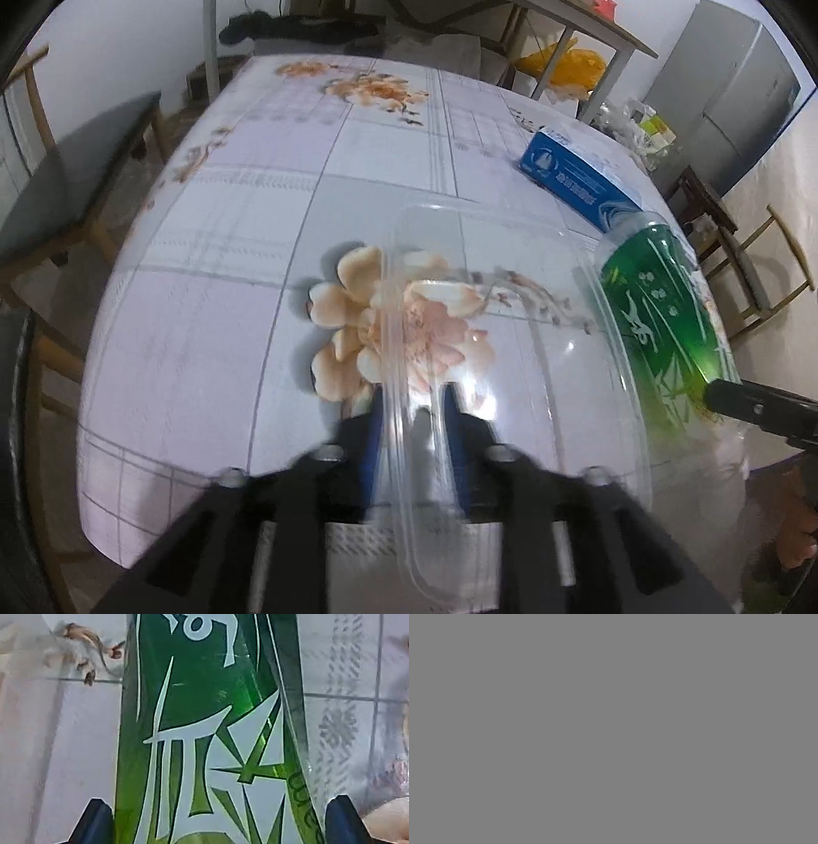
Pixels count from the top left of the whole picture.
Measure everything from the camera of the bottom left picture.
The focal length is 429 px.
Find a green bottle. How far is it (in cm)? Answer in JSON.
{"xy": [213, 678], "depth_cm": 11.7}
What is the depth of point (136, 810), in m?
0.107
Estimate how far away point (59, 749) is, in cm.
20.4
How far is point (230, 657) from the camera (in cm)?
11.9
